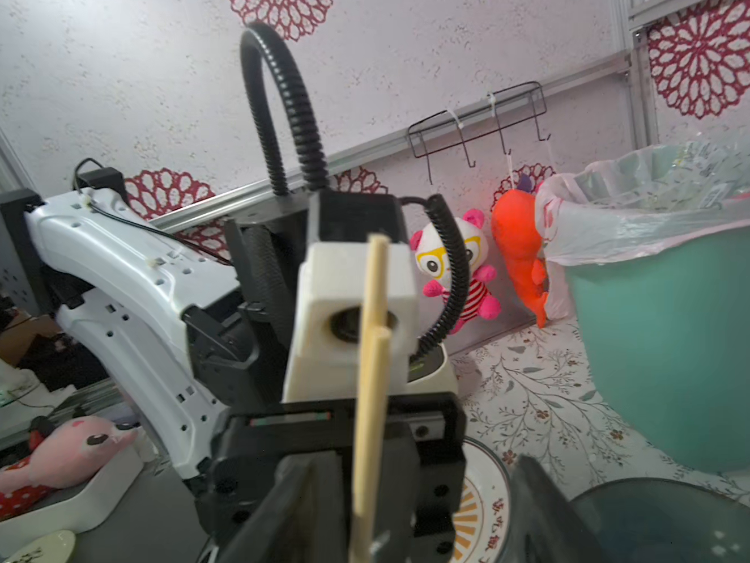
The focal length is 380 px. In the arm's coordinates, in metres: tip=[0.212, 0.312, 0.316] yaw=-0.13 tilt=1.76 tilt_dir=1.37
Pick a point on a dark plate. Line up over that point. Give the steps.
Dark plate: pixel (700, 549)
Spot straight below the gripper: (417, 480)
Error right in the picture ≈ 0.150 m
Error up in the picture ≈ 0.165 m (measured parallel to the ground, though from here the point appears below the landing spot)
Picture right, in the arm's axes = (cos(yaw), sin(yaw)) = (cos(-0.13), sin(-0.13)) = (0.992, -0.130)
Picture up, in the arm's axes = (-sin(yaw), cos(yaw)) = (0.130, 0.992)
Move = error right × picture right + error up × picture up = 0.150 × (0.992, -0.130) + 0.165 × (0.130, 0.992) = (0.170, 0.144) m
Target = tip + move = (0.212, 0.312) + (0.170, 0.144) = (0.382, 0.456) m
Distance to move = √(0.170² + 0.144²) = 0.223 m
Lined up before moving (within 0.02 m)? 0.223 ≥ 0.02, so no
